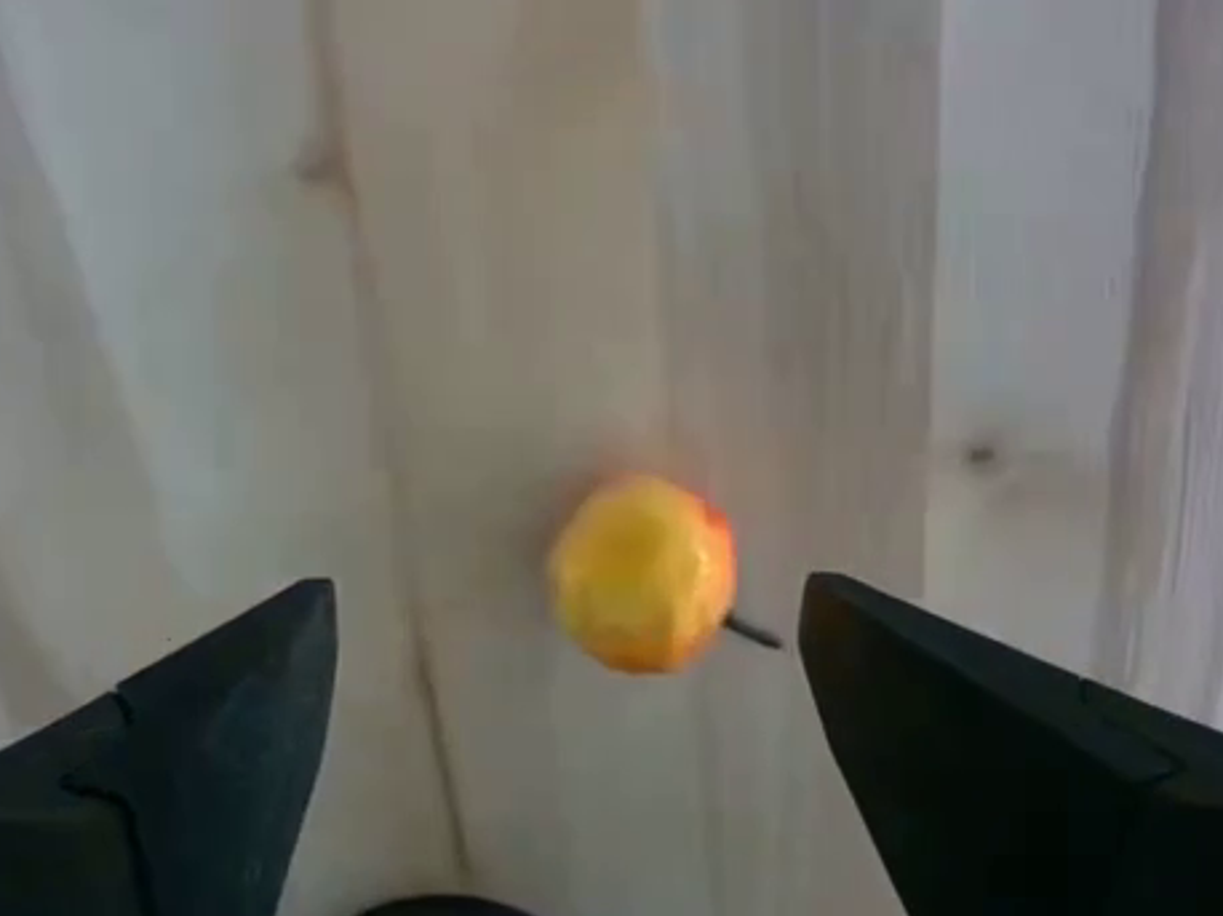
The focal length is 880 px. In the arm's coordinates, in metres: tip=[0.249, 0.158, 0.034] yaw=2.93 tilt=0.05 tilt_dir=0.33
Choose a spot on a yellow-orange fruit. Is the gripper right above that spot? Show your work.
Yellow-orange fruit: pixel (644, 572)
Going straight down, the gripper lands at: (583, 504)
Offset right in the image ≈ 0.010 m
Offset up in the image ≈ -0.008 m
Image right, in the arm's axes = (cos(yaw), sin(yaw)) = (cos(2.93), sin(2.93)) = (-0.978, 0.210)
Image up, in the arm's axes = (-sin(yaw), cos(yaw)) = (-0.210, -0.978)
Move = offset right × image right + offset up × image up = 0.010 × (-0.978, 0.210) + (-0.008) × (-0.210, -0.978) = (-0.008, 0.010) m
Goal = tip + move = (0.249, 0.158) + (-0.008, 0.010) = (0.241, 0.168) m
Length of the move = √((-0.008)² + 0.010²) = 0.013 m
Lined up (within 0.02 m)? 0.013 < 0.02, so yes
